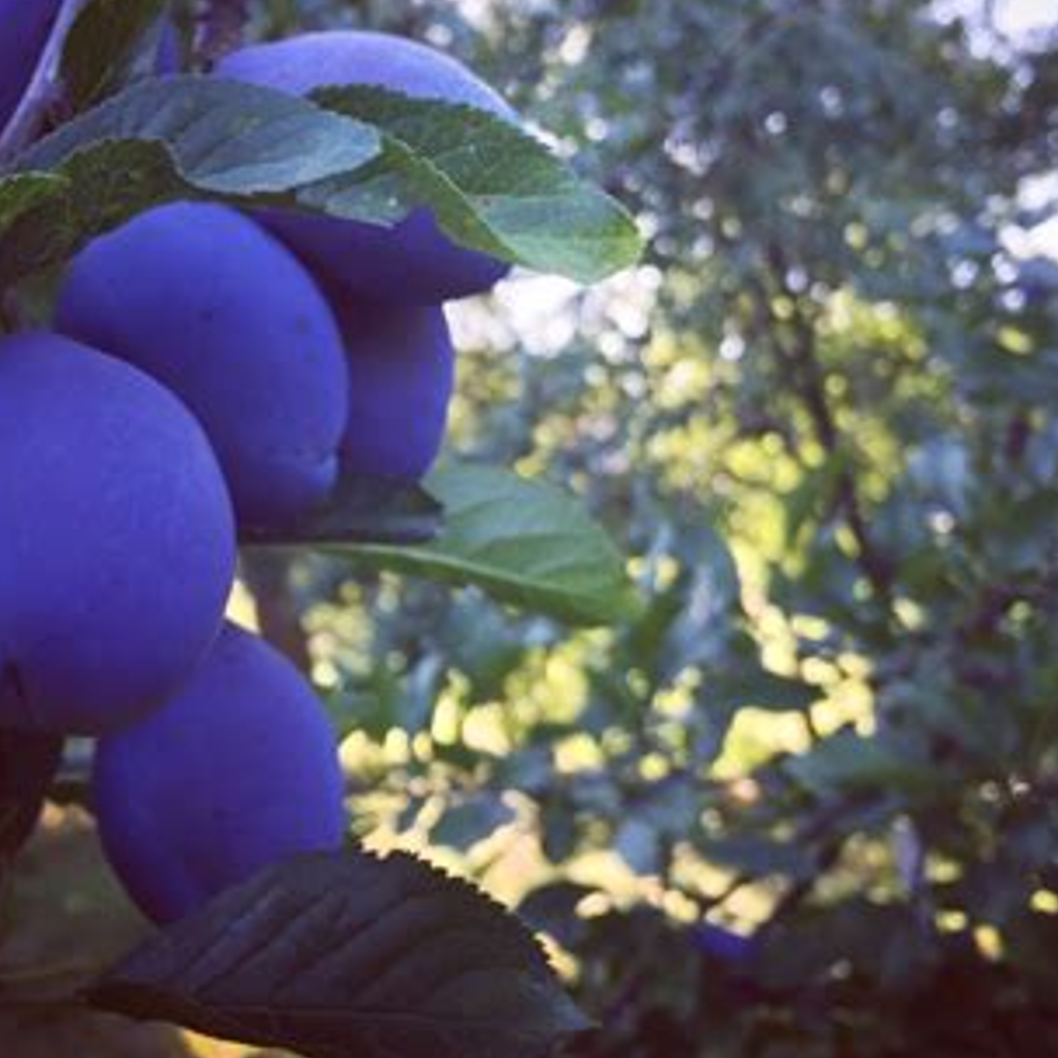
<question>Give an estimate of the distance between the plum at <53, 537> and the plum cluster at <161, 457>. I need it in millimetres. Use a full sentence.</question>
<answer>The plum at <53, 537> and the plum cluster at <161, 457> are 14 mm apart.</answer>
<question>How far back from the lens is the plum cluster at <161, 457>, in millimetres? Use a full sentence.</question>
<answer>The photo places the plum cluster at <161, 457> at a depth of 224 mm.</answer>
